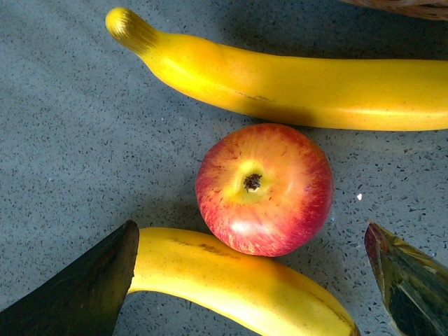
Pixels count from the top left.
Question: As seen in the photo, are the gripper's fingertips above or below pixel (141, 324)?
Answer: above

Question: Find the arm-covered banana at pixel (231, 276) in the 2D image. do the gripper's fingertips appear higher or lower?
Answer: higher

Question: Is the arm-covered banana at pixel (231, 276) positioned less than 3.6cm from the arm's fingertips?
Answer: no

